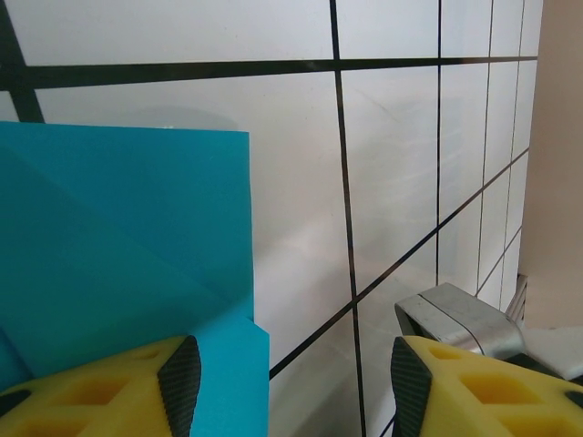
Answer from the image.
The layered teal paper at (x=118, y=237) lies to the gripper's left.
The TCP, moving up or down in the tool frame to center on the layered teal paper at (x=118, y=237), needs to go 3.4 centimeters up.
